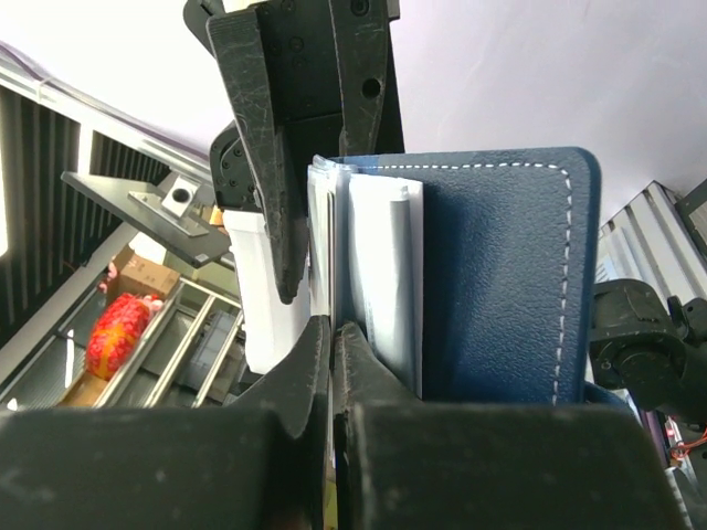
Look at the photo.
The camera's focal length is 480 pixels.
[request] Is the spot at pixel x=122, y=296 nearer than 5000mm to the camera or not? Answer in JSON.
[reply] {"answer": true}
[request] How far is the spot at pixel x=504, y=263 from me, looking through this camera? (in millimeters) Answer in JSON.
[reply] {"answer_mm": 104}
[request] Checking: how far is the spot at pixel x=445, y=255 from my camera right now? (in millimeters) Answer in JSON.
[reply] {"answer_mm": 113}
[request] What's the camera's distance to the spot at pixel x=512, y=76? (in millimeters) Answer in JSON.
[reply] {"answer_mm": 579}
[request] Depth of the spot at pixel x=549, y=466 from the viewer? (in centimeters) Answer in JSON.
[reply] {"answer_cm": 3.2}
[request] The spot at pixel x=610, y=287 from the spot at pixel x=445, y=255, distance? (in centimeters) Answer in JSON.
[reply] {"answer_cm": 35.2}
